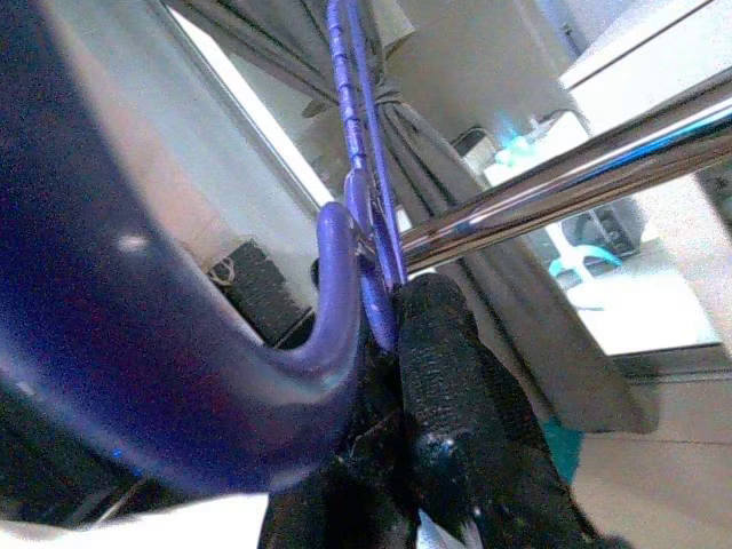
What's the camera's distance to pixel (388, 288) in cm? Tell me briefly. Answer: Approximately 8.8 cm.
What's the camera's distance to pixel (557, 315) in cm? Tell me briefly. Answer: Approximately 110.5 cm.
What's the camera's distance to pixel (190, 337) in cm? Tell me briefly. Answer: Approximately 5.3 cm.
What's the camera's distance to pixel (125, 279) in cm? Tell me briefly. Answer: Approximately 4.9 cm.
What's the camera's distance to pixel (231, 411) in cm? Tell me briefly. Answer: Approximately 5.5 cm.
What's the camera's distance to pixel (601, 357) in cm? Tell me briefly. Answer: Approximately 108.2 cm.
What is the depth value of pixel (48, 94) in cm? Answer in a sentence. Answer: It's 6.6 cm away.
